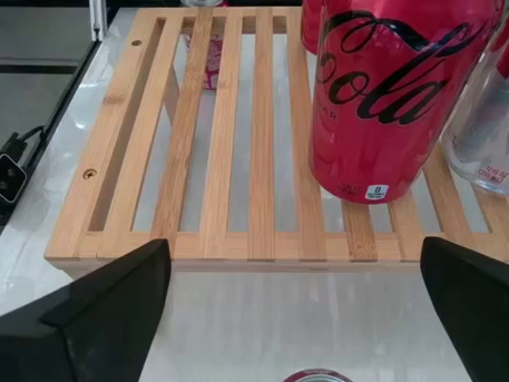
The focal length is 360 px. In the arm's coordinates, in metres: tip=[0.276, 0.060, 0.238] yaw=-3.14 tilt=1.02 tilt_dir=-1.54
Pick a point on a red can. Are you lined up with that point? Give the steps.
Red can: pixel (400, 46)
Where the gripper would land if lowered straight down: (293, 336)
Gap right in the picture ≈ 0.037 m
Gap up in the picture ≈ 0.065 m
Picture right, in the arm's axes = (cos(yaw), sin(yaw)) = (cos(-3.14), sin(-3.14)) = (-1.000, -0.002)
Picture up, in the arm's axes = (-sin(yaw), cos(yaw)) = (0.002, -1.000)
Move = gap right × picture right + gap up × picture up = 0.037 × (-1.000, -0.002) + 0.065 × (0.002, -1.000) = (-0.037, -0.065) m
New position = tip + move = (0.276, 0.060) + (-0.037, -0.065) = (0.239, -0.005) m
Length of the move = √((-0.037)² + (-0.065)²) = 0.075 m
Lined up (within 0.02 m)? 0.075 ≥ 0.02, so no
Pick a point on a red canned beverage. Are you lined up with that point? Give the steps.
Red canned beverage: pixel (307, 29)
Where the gripper would land if lowered straight down: (293, 336)
Gap right in the picture ≈ 0.019 m
Gap up in the picture ≈ 0.215 m
Picture right, in the arm's axes = (cos(yaw), sin(yaw)) = (cos(-3.14), sin(-3.14)) = (-1.000, -0.002)
Picture up, in the arm's axes = (-sin(yaw), cos(yaw)) = (0.002, -1.000)
Move = gap right × picture right + gap up × picture up = 0.019 × (-1.000, -0.002) + 0.215 × (0.002, -1.000) = (-0.019, -0.215) m
New position = tip + move = (0.276, 0.060) + (-0.019, -0.215) = (0.257, -0.155) m
Length of the move = √((-0.019)² + (-0.215)²) = 0.216 m
Lined up (within 0.02 m)? 0.216 ≥ 0.02, so no
